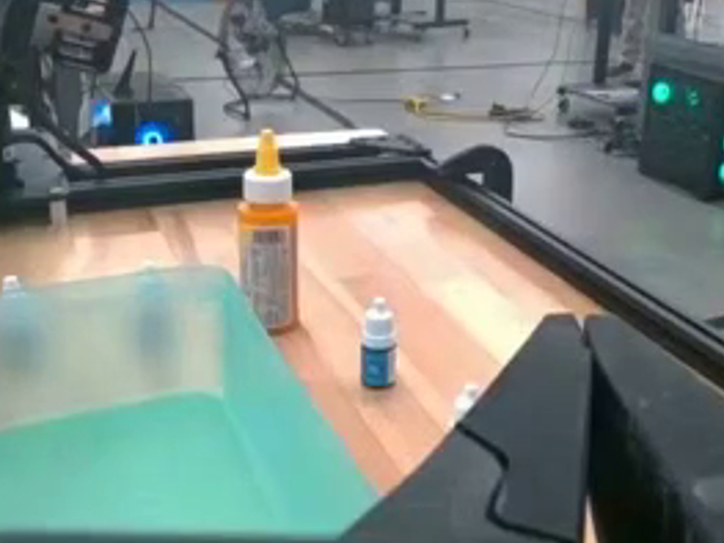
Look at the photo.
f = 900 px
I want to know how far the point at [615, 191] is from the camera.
Approximately 3.50 metres.
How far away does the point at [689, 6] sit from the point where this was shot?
Looks like 3.45 metres.
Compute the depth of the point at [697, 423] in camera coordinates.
Roughly 0.07 metres.
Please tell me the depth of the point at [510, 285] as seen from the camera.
The point at [510, 285] sits about 0.62 metres away.
